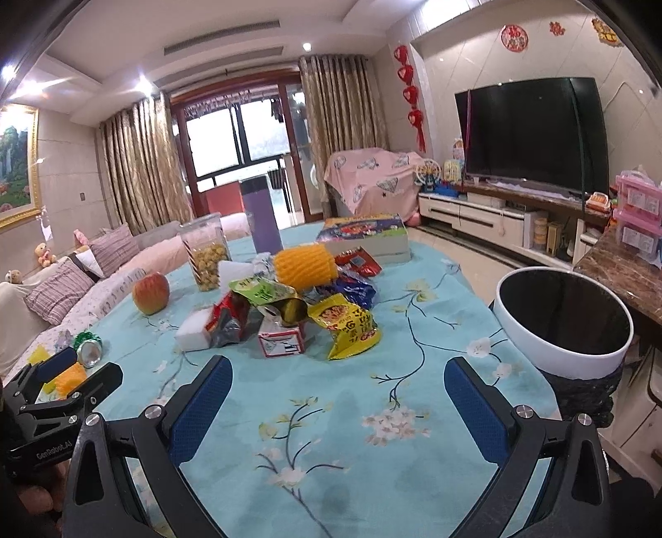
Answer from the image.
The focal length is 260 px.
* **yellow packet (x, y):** [352, 329]
